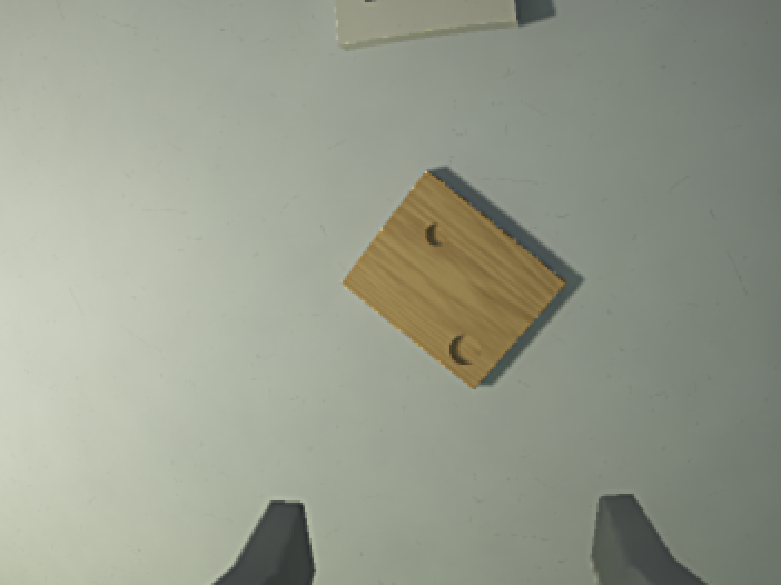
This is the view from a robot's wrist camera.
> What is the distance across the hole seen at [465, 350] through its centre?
2.1 cm
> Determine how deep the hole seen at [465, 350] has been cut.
0.4 cm
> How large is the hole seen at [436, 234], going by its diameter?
1.5 cm
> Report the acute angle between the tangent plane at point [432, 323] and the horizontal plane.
0 deg
